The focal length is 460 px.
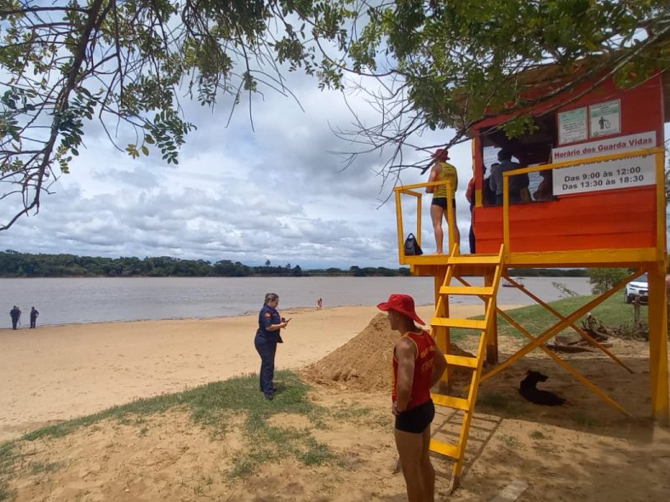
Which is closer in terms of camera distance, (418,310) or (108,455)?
(108,455)

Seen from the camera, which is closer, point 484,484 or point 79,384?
point 484,484

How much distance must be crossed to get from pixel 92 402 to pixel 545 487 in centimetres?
1010

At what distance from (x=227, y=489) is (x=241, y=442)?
1.15 m

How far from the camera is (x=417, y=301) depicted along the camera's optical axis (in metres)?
58.0

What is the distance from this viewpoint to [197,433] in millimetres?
5948

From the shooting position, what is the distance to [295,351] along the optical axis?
16.7m

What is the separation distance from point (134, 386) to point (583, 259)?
11201mm

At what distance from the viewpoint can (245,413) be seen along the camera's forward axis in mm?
6758

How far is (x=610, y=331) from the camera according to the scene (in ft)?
44.4

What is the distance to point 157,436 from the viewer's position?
5.89m

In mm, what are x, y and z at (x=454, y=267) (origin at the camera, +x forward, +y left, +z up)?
(6335, -1534, -227)

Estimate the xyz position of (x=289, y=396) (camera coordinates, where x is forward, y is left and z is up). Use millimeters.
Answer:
(7698, 782, -2439)

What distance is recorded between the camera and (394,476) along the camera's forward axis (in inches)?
188

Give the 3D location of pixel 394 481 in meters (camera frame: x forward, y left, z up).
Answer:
(4.69, -0.57, -2.30)

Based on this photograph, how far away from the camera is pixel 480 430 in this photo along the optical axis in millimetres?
6161

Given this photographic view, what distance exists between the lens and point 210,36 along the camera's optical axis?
4.25m

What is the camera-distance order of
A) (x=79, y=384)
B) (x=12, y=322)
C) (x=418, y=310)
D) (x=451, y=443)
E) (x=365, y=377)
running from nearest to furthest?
(x=451, y=443)
(x=365, y=377)
(x=79, y=384)
(x=12, y=322)
(x=418, y=310)

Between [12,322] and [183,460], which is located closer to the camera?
[183,460]

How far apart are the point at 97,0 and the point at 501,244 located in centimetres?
542

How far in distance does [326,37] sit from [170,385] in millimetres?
10077

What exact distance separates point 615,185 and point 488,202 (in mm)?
1485

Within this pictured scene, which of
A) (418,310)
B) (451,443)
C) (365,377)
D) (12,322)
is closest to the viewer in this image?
(451,443)
